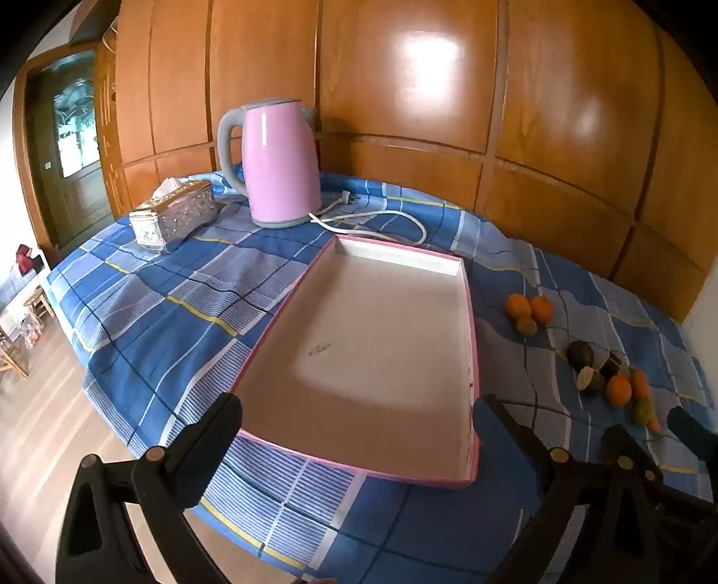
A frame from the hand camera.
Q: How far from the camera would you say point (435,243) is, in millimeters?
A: 456
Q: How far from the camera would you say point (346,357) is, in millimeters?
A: 260
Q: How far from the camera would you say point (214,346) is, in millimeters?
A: 262
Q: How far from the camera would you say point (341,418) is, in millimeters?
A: 212
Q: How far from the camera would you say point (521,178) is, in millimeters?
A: 444
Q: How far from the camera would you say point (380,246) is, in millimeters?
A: 387
